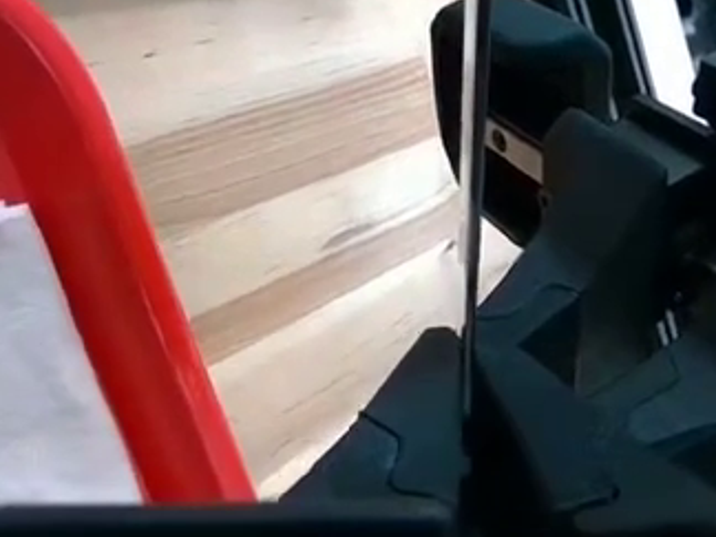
Question: Depth to pixel (617, 131), please. (in centimetres) Round it. Write numbers in words.
Answer: Thirteen centimetres.

Question: Please report how much more distance separates the camera from pixel (175, 131) than from pixel (337, 471). (in centimetres) Round it. Write numbers in words.
Answer: Seventeen centimetres.

Question: Pixel (60, 237): less than 30 centimetres from camera?
Answer: Yep.

Question: Compute the depth difference, pixel (104, 295) minus pixel (564, 367). (in centimetres) Round it. Write numbers in words.
Answer: Nine centimetres.

Question: What's the distance to pixel (277, 458) from the camera position? (in centimetres) Round it. Write numbers in words.
Answer: Twenty-five centimetres.

Question: Next, the distance between pixel (104, 295) and pixel (277, 458). (in centimetres) Round it. Write numbers in words.
Answer: Nine centimetres.

